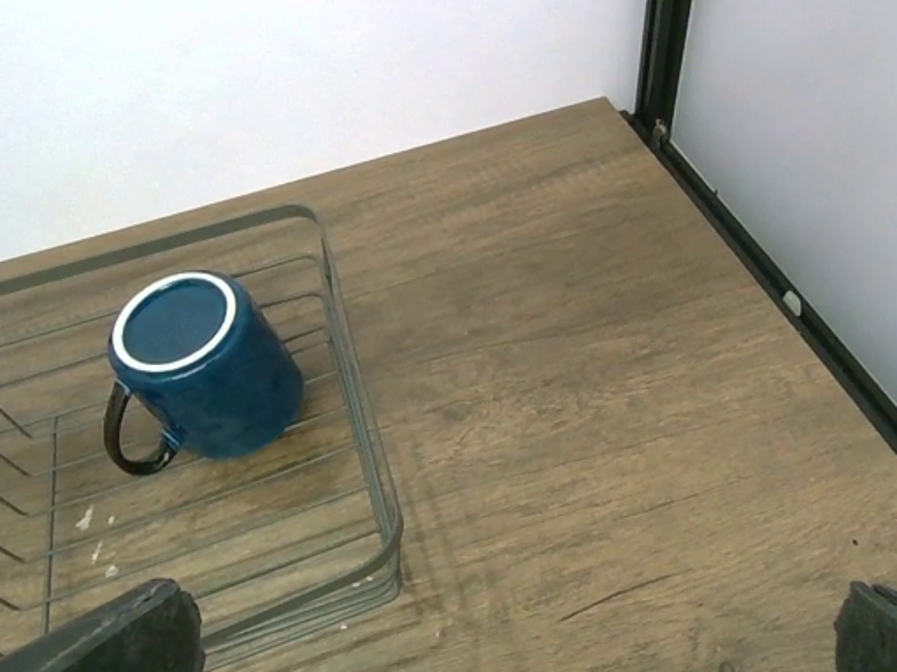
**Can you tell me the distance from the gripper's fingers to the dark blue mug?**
Approx. 32.3 centimeters.

